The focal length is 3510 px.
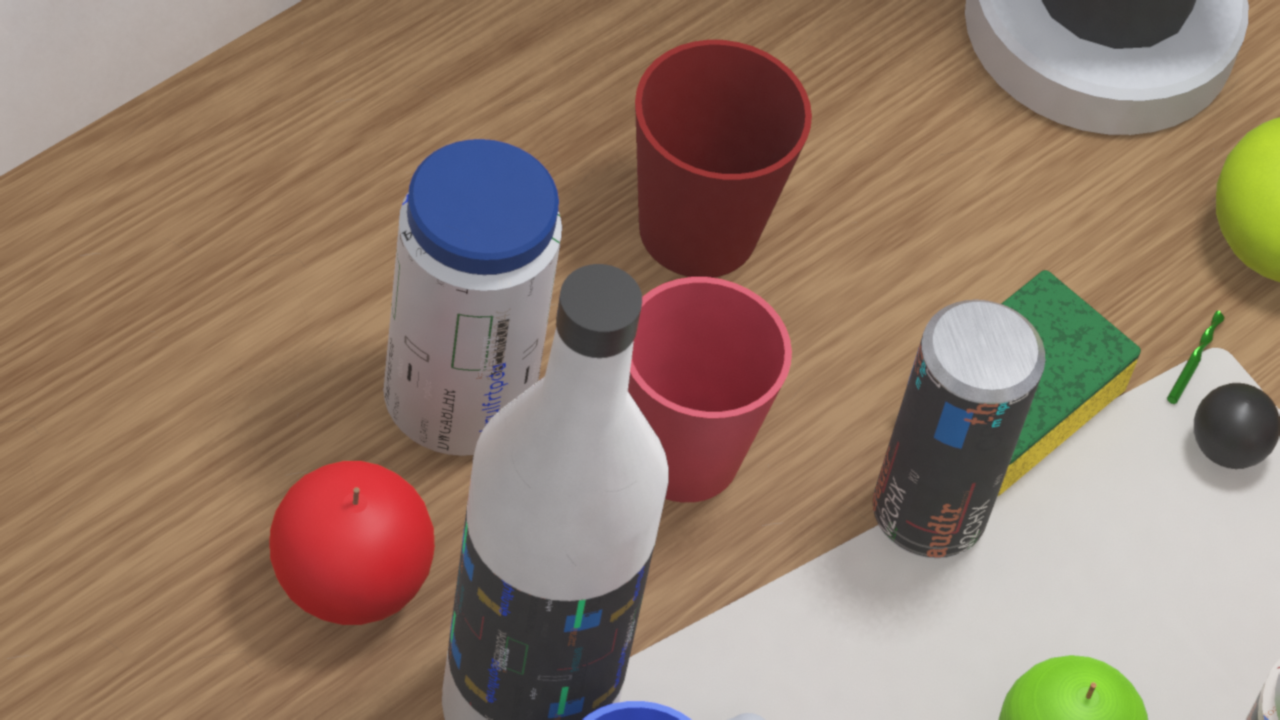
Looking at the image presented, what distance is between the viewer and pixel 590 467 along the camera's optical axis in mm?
1320

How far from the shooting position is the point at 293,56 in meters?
1.701

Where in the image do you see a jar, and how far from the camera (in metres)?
[469, 290], 1.470 metres

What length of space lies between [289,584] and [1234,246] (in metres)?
0.488

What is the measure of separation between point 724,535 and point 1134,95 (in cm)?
31.7

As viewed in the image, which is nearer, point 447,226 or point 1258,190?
point 447,226

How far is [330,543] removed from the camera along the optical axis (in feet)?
4.846

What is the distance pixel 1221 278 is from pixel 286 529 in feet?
1.595

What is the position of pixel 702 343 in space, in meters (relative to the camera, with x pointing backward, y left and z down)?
(-1.573, -0.028, -0.007)

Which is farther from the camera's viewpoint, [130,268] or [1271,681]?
[130,268]

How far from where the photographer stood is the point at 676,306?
61.10 inches

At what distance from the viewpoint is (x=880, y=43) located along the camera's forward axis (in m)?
1.747

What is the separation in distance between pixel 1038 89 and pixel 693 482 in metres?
0.296

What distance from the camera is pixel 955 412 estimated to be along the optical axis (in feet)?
4.858

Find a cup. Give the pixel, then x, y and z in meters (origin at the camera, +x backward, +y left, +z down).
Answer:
[706, 370], at (-1.585, -0.030, 0.005)

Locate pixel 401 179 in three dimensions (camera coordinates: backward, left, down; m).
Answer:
(-1.666, 0.113, -0.086)

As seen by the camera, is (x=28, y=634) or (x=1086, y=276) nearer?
(x=28, y=634)

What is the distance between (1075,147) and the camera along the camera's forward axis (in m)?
1.723

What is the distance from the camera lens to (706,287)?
5.073 feet
